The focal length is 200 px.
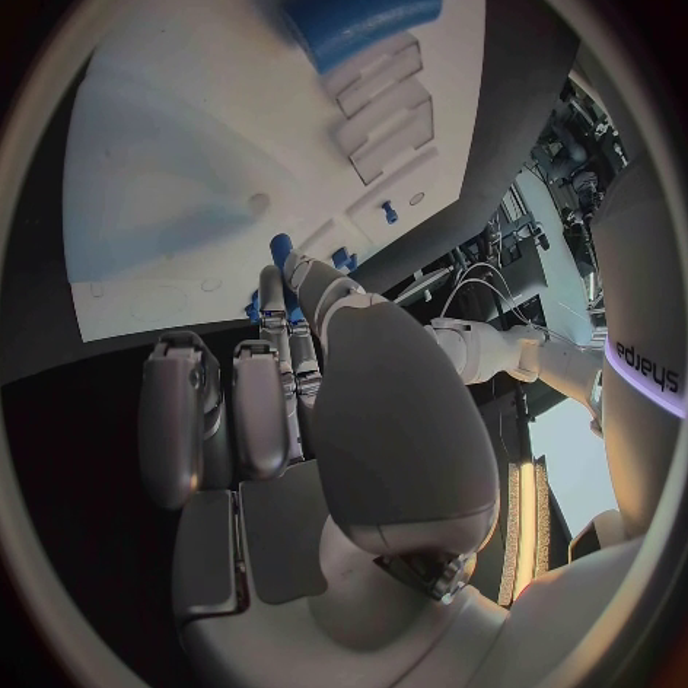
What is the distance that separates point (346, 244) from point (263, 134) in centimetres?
17.2

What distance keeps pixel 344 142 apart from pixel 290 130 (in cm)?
3.6

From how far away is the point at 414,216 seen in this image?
0.817 ft

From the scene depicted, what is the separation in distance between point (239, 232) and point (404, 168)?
0.515 ft

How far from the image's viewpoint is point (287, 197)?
13.7cm

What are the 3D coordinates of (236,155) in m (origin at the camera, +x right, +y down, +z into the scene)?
(-0.062, -0.088, 0.083)

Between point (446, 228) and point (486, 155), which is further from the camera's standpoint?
point (446, 228)

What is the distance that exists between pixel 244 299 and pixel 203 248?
0.406 ft

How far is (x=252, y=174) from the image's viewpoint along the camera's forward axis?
3.99 inches

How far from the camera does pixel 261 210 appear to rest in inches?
5.29

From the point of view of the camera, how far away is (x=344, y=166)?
0.134m

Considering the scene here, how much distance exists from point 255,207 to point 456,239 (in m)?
0.582

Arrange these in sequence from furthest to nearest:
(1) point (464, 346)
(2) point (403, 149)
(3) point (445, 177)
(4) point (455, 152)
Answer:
1. (1) point (464, 346)
2. (3) point (445, 177)
3. (4) point (455, 152)
4. (2) point (403, 149)

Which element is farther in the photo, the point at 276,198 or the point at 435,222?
the point at 435,222

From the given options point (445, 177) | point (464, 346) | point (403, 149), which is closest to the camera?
point (403, 149)

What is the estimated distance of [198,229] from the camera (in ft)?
0.370

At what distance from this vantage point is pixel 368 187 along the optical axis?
0.557ft

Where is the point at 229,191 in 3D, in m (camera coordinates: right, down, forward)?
(-0.076, -0.082, 0.103)

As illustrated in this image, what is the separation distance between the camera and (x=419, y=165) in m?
0.151

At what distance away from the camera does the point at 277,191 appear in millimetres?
126

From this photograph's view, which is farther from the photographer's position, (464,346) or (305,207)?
(464,346)

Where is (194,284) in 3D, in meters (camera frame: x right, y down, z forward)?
(-0.153, -0.049, 0.163)

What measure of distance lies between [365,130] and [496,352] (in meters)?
0.444
